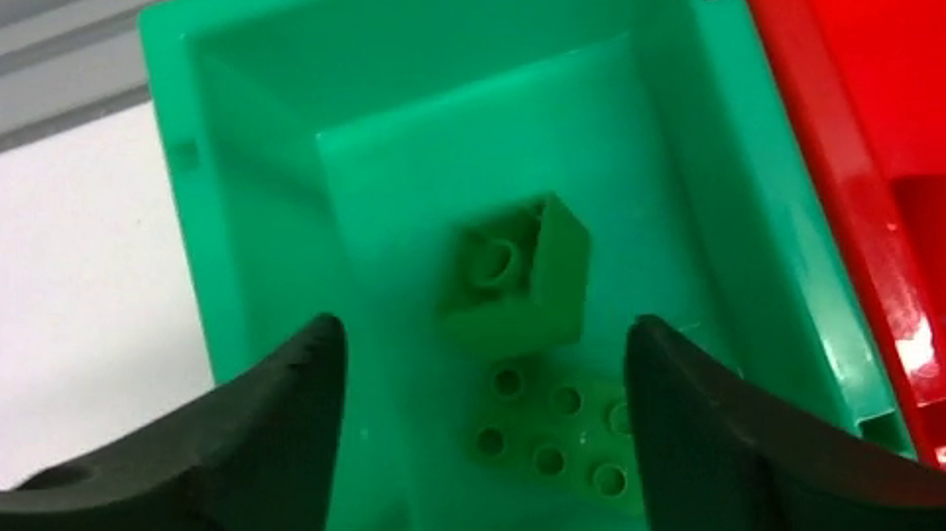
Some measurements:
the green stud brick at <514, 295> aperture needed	4 centimetres
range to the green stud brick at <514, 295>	19 centimetres
